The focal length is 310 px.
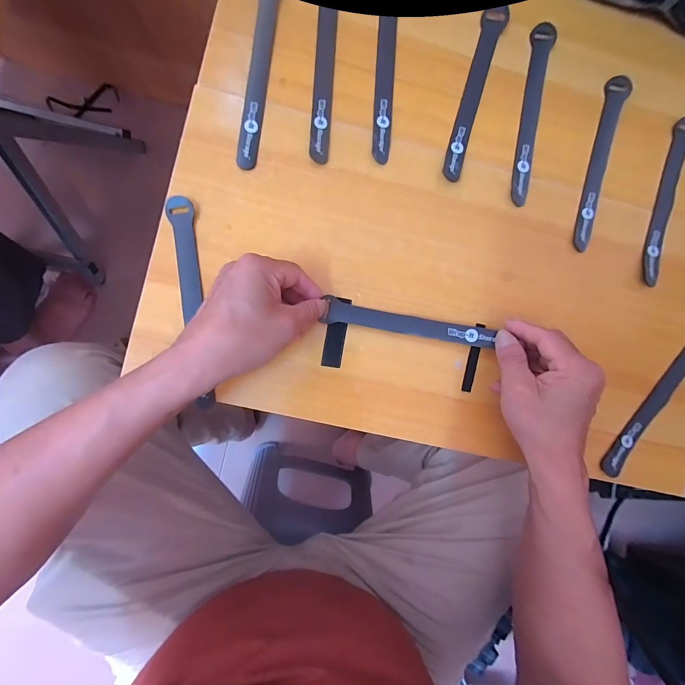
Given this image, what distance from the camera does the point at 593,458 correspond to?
32.7 cm

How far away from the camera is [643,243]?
33.7 cm

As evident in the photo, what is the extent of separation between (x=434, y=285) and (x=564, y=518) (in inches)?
9.07

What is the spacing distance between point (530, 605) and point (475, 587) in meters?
0.08

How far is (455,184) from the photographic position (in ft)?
1.04

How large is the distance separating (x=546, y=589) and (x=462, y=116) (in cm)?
46.4

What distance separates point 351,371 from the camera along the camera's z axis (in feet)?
1.00

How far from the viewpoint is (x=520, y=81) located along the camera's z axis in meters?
0.33

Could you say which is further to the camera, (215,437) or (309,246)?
(215,437)

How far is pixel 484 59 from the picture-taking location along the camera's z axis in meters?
0.33

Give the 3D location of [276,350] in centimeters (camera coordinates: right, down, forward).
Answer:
(-5.0, 0.6, 23.2)

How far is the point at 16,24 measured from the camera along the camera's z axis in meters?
0.62

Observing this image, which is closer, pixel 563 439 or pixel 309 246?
pixel 563 439

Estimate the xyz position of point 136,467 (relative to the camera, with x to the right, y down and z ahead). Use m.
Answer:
(-0.203, 0.123, 0.303)

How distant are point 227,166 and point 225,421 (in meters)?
0.45

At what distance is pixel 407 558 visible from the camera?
391mm

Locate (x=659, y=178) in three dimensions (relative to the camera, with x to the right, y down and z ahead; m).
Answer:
(0.352, -0.182, 0.340)

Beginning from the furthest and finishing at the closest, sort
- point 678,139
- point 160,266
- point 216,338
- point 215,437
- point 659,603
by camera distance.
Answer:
1. point 659,603
2. point 215,437
3. point 678,139
4. point 160,266
5. point 216,338

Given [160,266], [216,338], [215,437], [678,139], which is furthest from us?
[215,437]

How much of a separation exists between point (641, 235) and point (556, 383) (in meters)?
0.23

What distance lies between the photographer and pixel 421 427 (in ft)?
1.01

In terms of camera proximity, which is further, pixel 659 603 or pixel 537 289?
pixel 659 603
